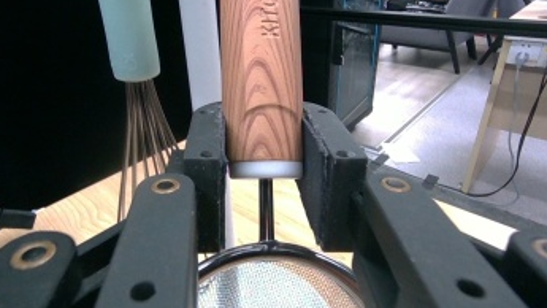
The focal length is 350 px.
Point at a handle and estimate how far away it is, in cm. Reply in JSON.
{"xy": [260, 46], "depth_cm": 9.8}
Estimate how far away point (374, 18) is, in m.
1.105
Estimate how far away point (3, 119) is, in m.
1.073
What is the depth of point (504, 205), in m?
1.451
